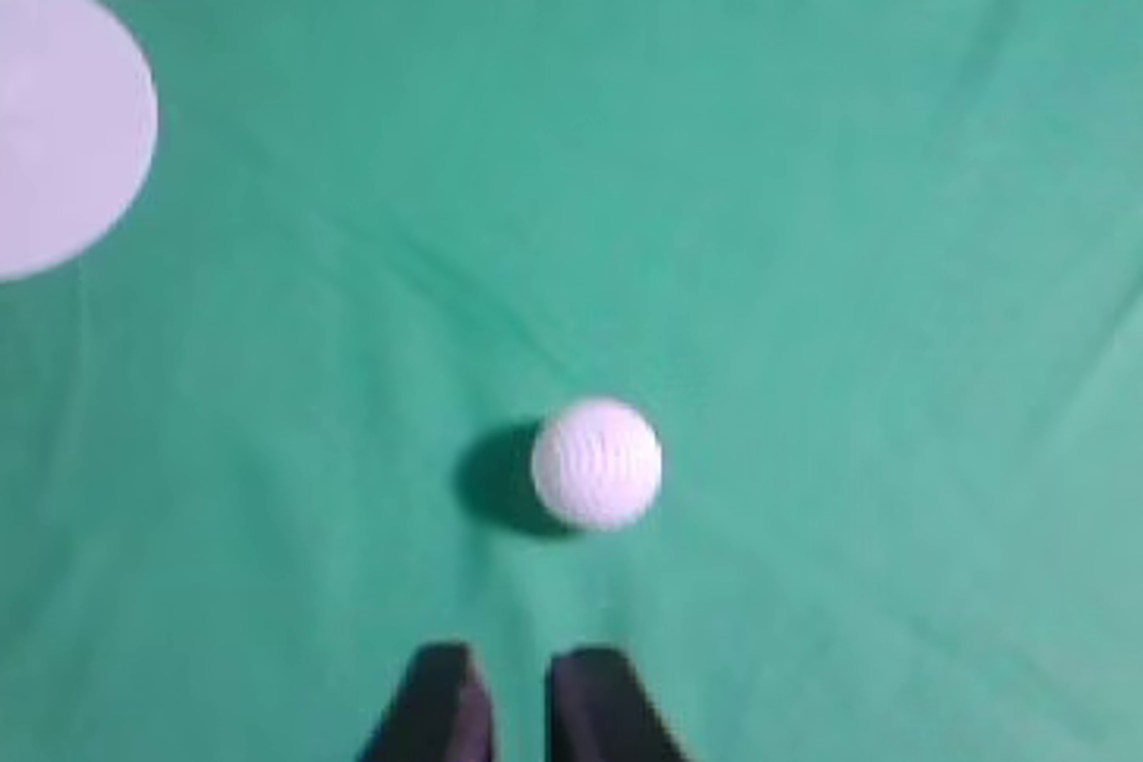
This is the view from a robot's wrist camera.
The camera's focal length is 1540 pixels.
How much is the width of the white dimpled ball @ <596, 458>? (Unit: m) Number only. 0.039
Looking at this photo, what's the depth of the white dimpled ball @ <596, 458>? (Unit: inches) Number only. 18.4
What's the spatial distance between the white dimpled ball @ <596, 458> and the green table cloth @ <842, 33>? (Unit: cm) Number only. 20.1
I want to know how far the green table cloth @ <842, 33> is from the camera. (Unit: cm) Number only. 56.8
